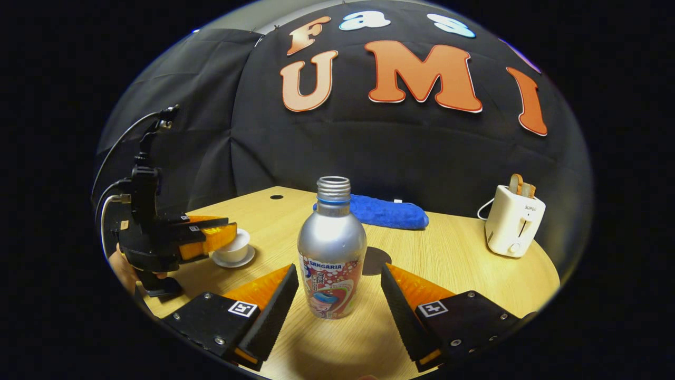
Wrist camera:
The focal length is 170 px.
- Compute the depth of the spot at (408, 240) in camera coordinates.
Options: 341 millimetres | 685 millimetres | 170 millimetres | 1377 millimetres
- 341 millimetres
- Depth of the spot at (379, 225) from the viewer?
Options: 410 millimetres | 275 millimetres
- 410 millimetres
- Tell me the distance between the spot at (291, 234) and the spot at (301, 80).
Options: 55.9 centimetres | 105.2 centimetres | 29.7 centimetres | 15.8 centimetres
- 55.9 centimetres
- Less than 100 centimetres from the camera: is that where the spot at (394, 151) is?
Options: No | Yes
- Yes
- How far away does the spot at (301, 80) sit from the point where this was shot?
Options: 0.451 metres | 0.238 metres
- 0.451 metres
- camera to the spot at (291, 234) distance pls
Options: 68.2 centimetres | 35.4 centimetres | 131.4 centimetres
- 35.4 centimetres
